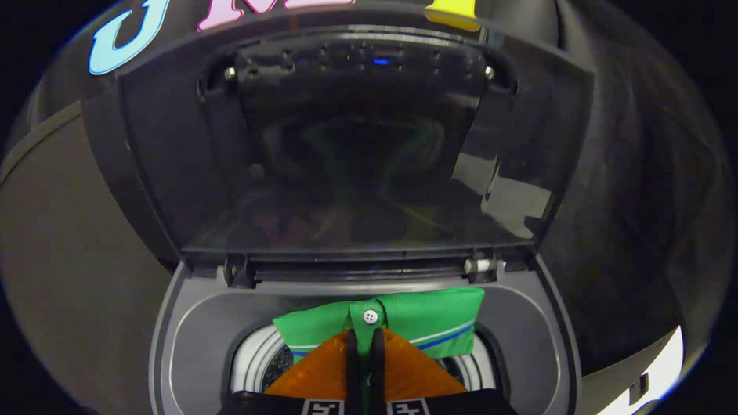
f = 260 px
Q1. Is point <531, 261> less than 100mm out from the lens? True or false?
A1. false

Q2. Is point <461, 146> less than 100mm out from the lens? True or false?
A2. false

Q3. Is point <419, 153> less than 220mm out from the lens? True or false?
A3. true

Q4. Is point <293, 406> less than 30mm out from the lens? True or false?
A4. false

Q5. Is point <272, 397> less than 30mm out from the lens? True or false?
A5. false

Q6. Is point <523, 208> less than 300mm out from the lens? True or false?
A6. true

